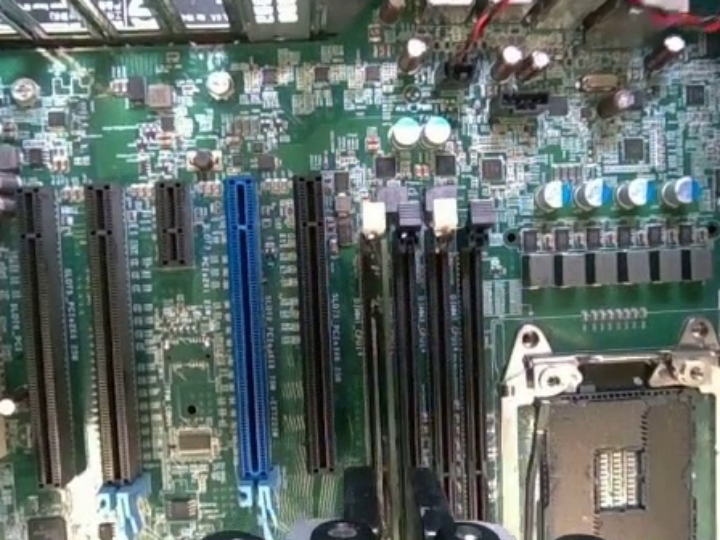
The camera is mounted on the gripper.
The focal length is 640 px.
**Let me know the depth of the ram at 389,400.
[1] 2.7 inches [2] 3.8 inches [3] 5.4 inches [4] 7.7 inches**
[4] 7.7 inches

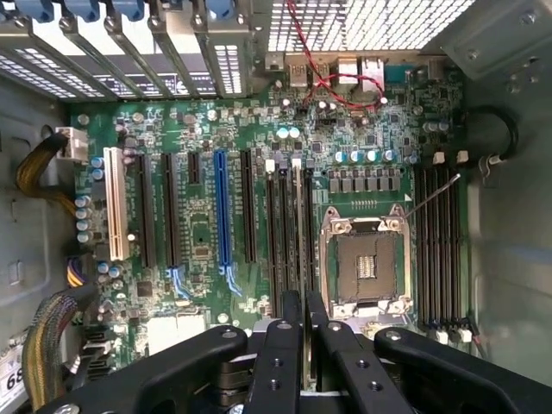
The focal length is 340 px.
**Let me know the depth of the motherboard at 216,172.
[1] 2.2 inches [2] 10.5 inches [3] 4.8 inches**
[2] 10.5 inches

